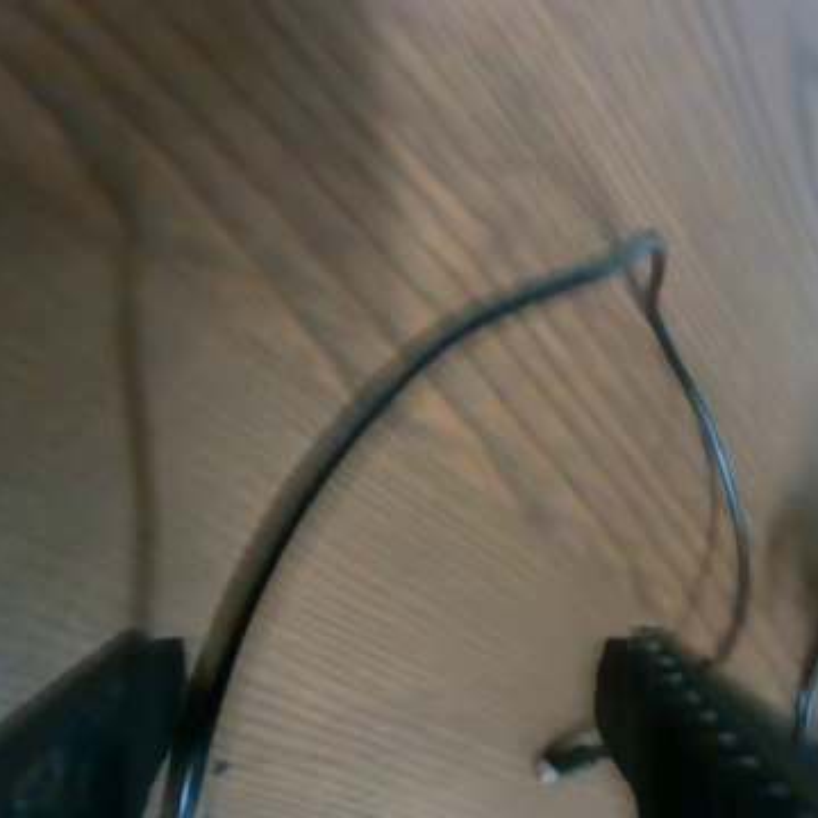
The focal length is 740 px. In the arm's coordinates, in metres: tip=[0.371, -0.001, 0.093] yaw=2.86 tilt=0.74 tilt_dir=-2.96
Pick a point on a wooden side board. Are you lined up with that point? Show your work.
Wooden side board: at (69, 230)
Spot straight below the gripper: (117, 497)
Error right in the image ~ -0.008 m
Error up in the image ~ 0.061 m
Image right, in the arm's axes = (cos(yaw), sin(yaw)) = (cos(2.86), sin(2.86)) = (-0.961, 0.278)
Image up, in the arm's axes = (-sin(yaw), cos(yaw)) = (-0.278, -0.961)
Move = error right * image right + error up * image up = -0.008 * (-0.961, 0.278) + 0.061 * (-0.278, -0.961) = (-0.009, -0.061) m
Goal = tip + move = (0.371, -0.001) + (-0.009, -0.061) = (0.362, -0.062) m
Distance to move = sqrt((-0.009)**2 + (-0.061)**2) = 0.062 m
Lined up (within 0.02 m)? 0.062 >= 0.02, so no
